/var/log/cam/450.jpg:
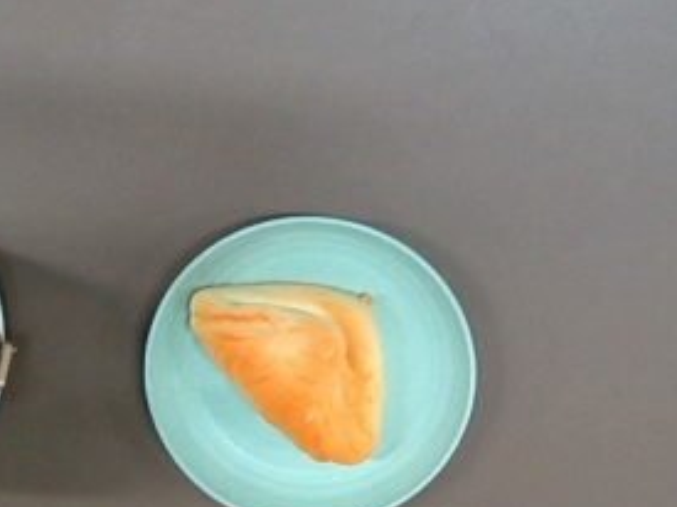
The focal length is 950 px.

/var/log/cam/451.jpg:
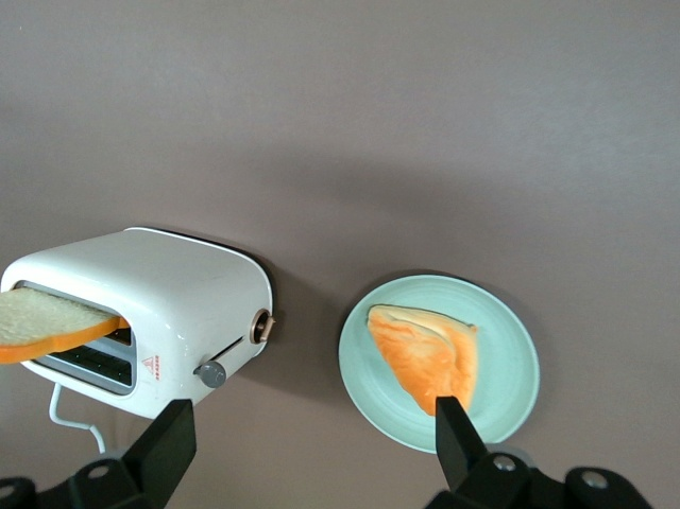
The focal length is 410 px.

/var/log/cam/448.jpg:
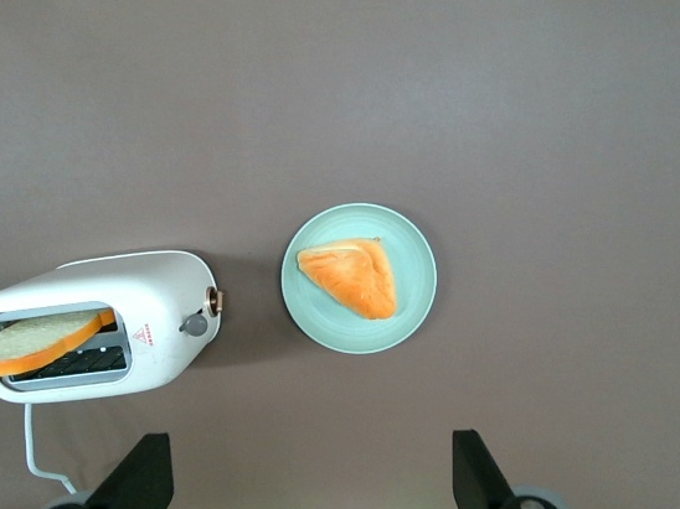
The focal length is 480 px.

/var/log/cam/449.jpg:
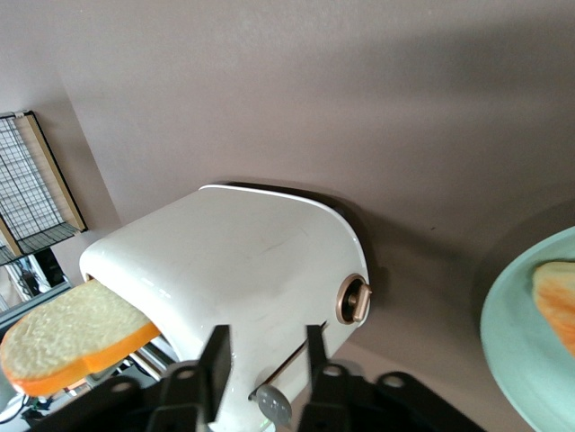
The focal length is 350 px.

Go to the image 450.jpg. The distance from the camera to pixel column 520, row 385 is 0.599 metres.
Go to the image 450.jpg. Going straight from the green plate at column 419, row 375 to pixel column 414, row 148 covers 0.140 metres.
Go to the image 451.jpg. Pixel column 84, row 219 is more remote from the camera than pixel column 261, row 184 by 0.098 metres.
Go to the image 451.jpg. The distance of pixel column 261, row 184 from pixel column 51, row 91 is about 0.322 metres.
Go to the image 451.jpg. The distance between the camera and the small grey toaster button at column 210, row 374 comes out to 0.346 metres.
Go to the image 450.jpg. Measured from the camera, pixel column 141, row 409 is 0.610 metres away.
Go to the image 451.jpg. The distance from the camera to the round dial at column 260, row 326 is 0.446 metres.
